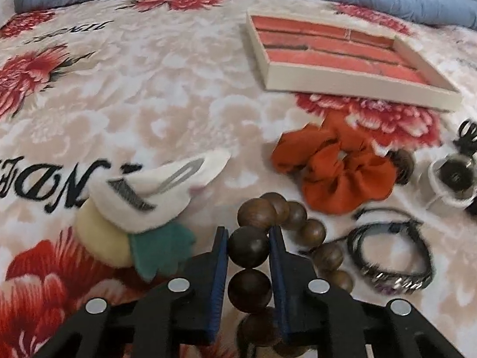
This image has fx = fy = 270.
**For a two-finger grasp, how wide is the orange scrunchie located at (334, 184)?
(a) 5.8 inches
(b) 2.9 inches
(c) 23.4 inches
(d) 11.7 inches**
b

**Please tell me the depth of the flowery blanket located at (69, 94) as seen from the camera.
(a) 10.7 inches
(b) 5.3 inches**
a

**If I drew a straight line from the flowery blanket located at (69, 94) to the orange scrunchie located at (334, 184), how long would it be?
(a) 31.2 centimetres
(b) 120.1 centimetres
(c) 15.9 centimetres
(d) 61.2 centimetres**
a

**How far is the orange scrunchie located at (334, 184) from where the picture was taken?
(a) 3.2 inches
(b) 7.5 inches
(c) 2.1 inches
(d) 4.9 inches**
b

